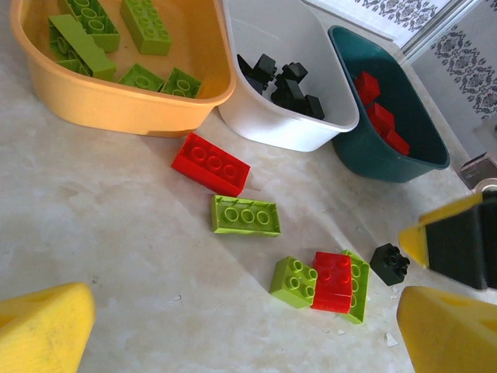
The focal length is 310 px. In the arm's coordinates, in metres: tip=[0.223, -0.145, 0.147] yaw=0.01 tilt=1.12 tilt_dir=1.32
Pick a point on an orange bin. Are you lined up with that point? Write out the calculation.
Orange bin: at (116, 105)
Where the gripper would land, going straight down: (140, 348)
Gap right in the image ~ -0.058 m
Gap up in the image ~ 0.151 m
Image right, in the arm's axes = (cos(yaw), sin(yaw)) = (cos(0.01), sin(0.01)) = (1.000, 0.010)
Image up, in the arm's axes = (-sin(yaw), cos(yaw)) = (-0.010, 1.000)
Move = gap right * image right + gap up * image up = -0.058 * (1.000, 0.010) + 0.151 * (-0.010, 1.000) = (-0.060, 0.150) m
New position = tip + move = (0.223, -0.145) + (-0.060, 0.150) = (0.163, 0.005) m
Distance to move = sqrt((-0.060)**2 + 0.150**2) = 0.162 m
Lined up (within 0.02 m)? 0.162 >= 0.02, so no
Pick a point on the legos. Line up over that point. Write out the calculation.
Legos: at (210, 164)
Where the gripper would land, going straight down: (140, 348)
Gap right in the image ~ 0.027 m
Gap up in the image ~ 0.145 m
Image right, in the arm's axes = (cos(yaw), sin(yaw)) = (cos(0.01), sin(0.01)) = (1.000, 0.010)
Image up, in the arm's axes = (-sin(yaw), cos(yaw)) = (-0.010, 1.000)
Move = gap right * image right + gap up * image up = 0.027 * (1.000, 0.010) + 0.145 * (-0.010, 1.000) = (0.026, 0.145) m
New position = tip + move = (0.223, -0.145) + (0.026, 0.145) = (0.249, 0.000) m
Distance to move = sqrt(0.026**2 + 0.145**2) = 0.147 m
Lined up before moving (within 0.02 m)? 0.147 >= 0.02, so no
